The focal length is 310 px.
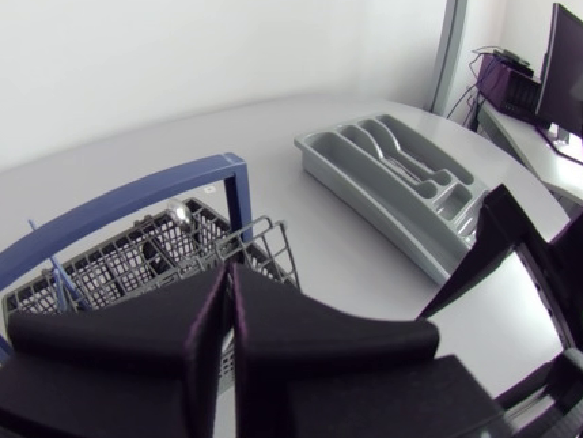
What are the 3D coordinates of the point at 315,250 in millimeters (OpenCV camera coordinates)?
(34, 44, 425)

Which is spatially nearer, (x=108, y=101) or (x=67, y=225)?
(x=67, y=225)

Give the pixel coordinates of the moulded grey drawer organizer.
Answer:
(397,173)

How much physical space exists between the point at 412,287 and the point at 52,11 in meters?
0.752

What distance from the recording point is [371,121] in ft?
2.023

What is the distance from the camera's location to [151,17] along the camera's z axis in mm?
466

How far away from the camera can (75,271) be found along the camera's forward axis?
0.688ft

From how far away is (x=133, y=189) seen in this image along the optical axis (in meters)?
0.151

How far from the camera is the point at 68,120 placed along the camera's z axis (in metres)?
0.493

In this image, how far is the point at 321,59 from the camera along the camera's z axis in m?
0.792

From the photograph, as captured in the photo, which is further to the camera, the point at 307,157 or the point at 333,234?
the point at 307,157

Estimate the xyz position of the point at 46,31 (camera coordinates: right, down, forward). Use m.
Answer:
(-0.434, -0.341, 0.351)

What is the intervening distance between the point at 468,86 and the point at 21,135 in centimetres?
171.6

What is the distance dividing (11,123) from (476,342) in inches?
34.95

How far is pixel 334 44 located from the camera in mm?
782

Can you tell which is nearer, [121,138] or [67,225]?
[67,225]

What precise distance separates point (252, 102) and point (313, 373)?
787 mm

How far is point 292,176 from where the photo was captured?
1.771ft
